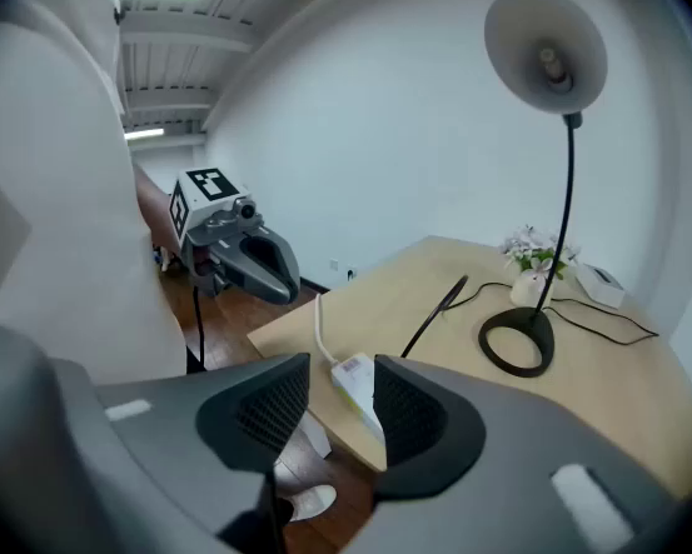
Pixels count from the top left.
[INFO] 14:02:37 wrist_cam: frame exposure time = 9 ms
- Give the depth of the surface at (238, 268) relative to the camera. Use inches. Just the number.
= 7.0
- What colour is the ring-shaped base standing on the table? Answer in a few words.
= Black
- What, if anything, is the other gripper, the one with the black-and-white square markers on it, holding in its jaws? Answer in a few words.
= Nothing that can be seen
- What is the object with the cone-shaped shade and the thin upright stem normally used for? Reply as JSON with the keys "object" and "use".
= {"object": "desk lamp", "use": "lighting up a work area"}
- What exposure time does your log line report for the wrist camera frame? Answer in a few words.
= 9 ms
